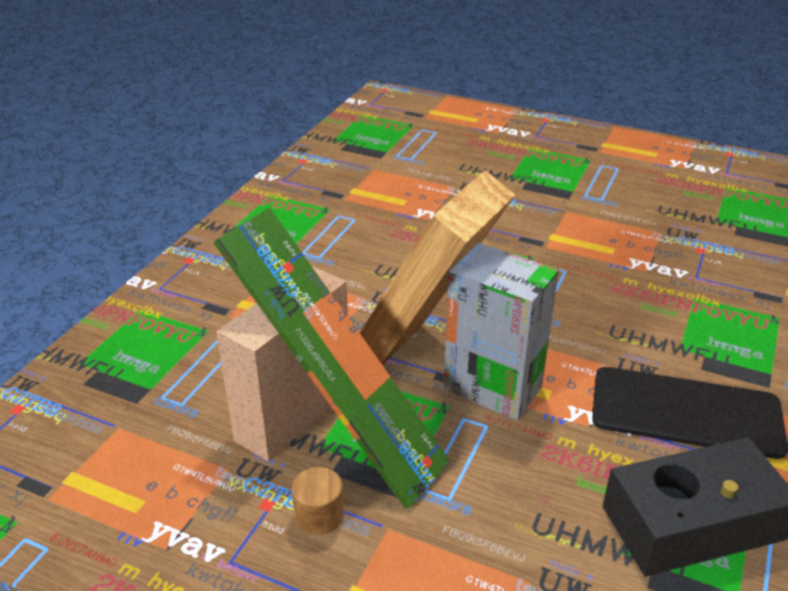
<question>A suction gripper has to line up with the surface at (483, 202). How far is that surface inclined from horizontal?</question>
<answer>26°</answer>
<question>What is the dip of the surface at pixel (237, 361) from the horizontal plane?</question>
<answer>90°</answer>
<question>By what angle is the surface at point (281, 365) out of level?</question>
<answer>90°</answer>
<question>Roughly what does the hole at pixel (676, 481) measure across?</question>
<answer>33 mm</answer>
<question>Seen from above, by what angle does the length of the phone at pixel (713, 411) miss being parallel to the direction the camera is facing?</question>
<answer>76°</answer>
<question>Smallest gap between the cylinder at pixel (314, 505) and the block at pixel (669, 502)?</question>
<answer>202 mm</answer>
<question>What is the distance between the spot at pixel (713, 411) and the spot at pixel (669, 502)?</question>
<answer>156 mm</answer>
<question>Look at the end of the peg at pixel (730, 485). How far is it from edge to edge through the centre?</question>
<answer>10 mm</answer>
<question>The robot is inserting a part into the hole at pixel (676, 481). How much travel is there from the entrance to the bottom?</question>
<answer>25 mm</answer>
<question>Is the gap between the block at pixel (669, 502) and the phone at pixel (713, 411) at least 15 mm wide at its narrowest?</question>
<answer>yep</answer>
